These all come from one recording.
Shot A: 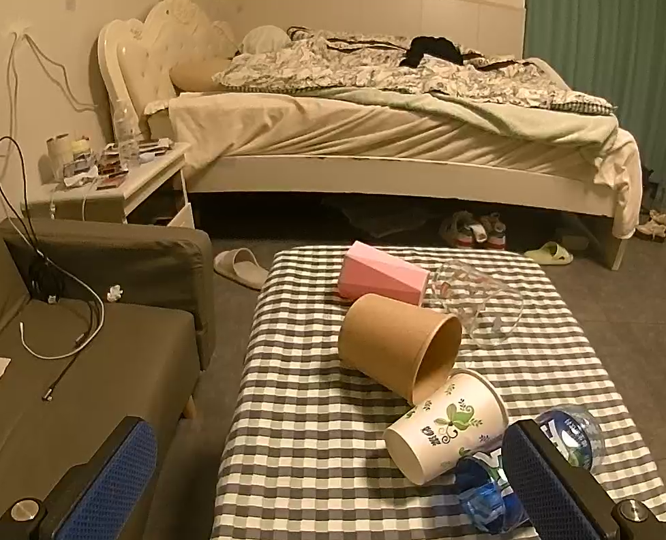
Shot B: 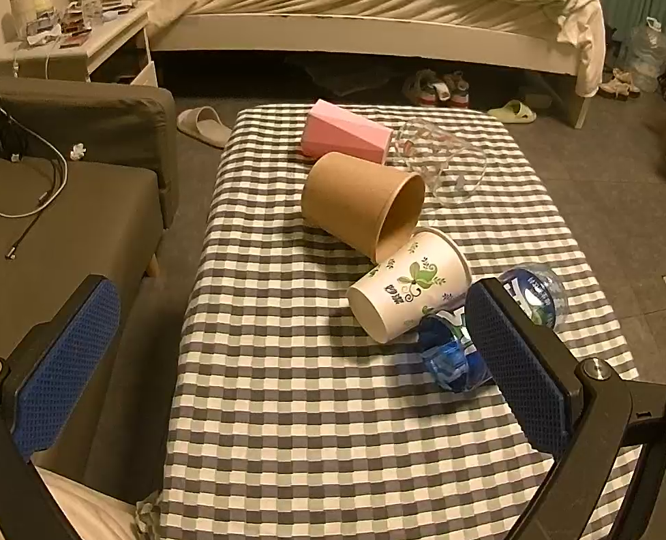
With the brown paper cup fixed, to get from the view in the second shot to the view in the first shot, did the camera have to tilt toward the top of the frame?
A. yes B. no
A
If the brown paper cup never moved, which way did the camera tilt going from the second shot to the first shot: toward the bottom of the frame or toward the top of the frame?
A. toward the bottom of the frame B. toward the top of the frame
B
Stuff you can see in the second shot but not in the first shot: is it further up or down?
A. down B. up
A
